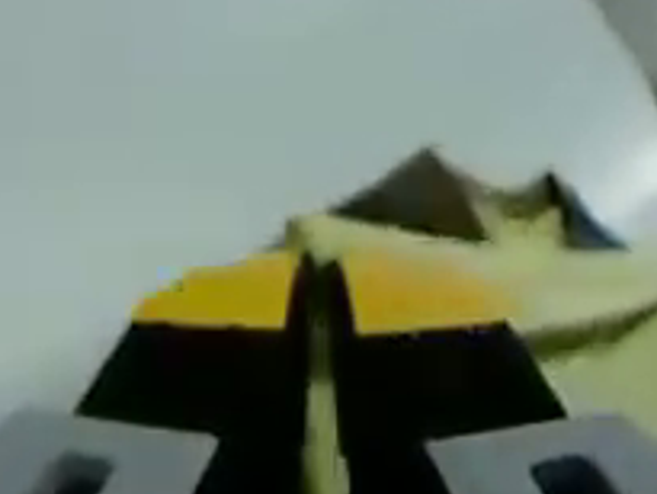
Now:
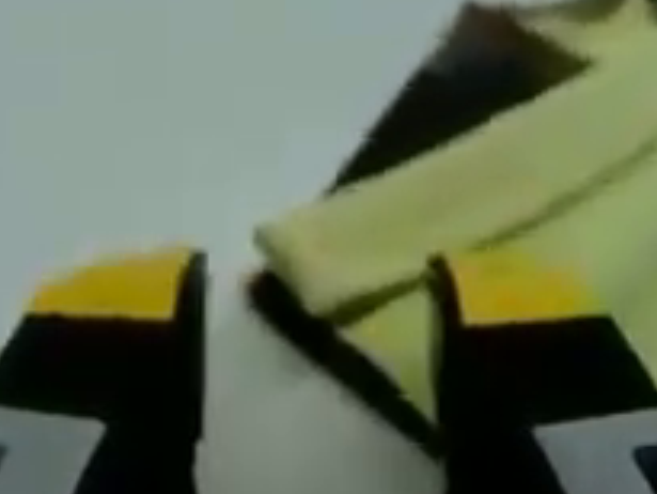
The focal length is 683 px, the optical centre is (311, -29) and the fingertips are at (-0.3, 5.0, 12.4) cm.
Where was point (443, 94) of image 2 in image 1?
[382, 211]
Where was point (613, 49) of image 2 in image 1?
[520, 248]
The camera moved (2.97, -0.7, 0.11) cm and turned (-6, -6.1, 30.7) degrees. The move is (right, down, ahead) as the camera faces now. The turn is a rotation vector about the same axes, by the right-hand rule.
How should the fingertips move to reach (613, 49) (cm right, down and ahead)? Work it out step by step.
In image 1: (520, 248)
Lens distortion: too large to triangulate
Depth by eye ≈ 25.2 cm
Right of the camera ≈ 12.0 cm
Down from the camera ≈ 3.1 cm
From the fingertips = (right, down, depth) - fingertips = (12.0, 3.1, 25.2) - (-0.3, 5.0, 12.4) = (12.3, -1.9, 12.8) cm
Between the fingers? no
